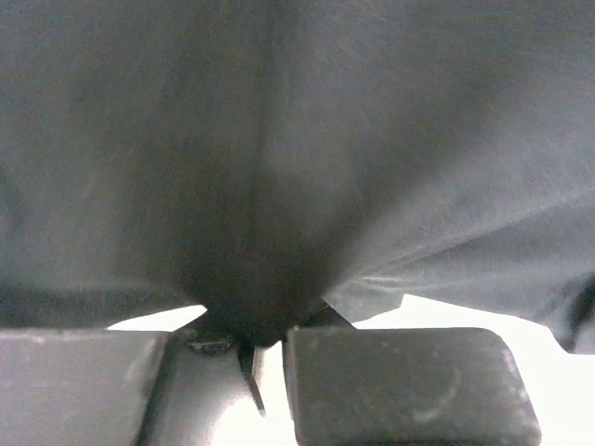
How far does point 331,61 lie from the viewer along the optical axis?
0.390 feet

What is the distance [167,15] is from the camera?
115 mm

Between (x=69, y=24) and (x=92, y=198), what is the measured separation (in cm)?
5.9

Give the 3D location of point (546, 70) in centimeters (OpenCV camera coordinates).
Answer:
(8.5, -5.5, 12.4)

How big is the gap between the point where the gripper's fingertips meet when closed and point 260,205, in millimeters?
32

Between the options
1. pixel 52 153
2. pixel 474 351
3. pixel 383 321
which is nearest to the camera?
pixel 474 351

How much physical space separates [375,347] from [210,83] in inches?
4.48

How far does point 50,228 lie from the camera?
0.467 feet

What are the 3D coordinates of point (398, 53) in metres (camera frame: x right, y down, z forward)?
(0.033, -0.059, 0.121)

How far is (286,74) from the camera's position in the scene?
0.119m

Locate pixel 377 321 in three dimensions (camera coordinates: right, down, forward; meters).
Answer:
(0.039, 0.047, 0.182)

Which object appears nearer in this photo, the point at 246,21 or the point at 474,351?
the point at 474,351

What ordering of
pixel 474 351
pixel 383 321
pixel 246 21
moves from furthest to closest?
pixel 383 321 > pixel 246 21 > pixel 474 351

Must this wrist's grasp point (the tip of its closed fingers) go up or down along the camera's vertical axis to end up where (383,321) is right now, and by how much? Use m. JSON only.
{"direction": "down", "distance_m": 0.031}

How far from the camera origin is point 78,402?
30 millimetres

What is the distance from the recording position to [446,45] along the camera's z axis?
0.397ft

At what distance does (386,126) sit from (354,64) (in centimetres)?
2.4

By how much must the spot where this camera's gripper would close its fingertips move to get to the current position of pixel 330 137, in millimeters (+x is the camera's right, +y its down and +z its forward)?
(16, -48, -24)

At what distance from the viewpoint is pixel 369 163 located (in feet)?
0.428

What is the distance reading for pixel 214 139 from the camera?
12.7 cm

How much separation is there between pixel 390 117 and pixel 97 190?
4.44 inches

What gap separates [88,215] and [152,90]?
0.181 ft

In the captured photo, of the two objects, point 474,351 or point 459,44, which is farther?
point 459,44

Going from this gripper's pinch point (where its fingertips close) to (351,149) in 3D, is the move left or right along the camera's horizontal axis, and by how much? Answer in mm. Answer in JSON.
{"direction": "right", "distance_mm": 24}

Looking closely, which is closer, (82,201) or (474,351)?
(474,351)

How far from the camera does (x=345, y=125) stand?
4.94 inches
